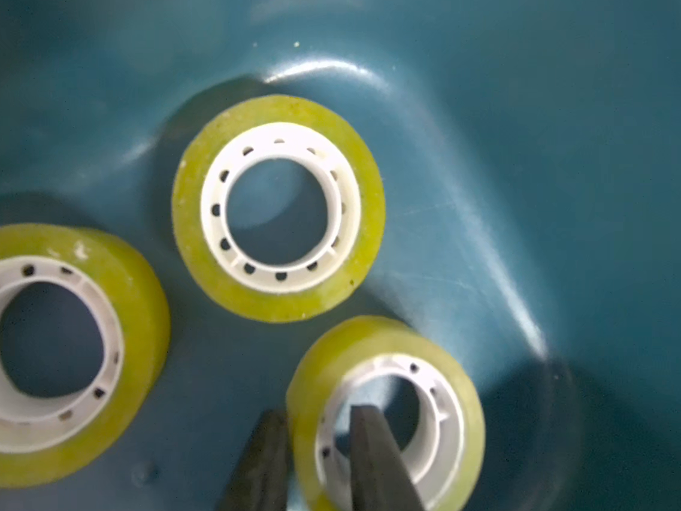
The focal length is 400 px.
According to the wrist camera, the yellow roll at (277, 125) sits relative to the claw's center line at 0.062m up.
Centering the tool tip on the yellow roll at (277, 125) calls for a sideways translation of 0.008m left.
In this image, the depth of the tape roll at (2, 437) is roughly 0.079m.
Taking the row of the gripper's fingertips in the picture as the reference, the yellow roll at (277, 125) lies above it.
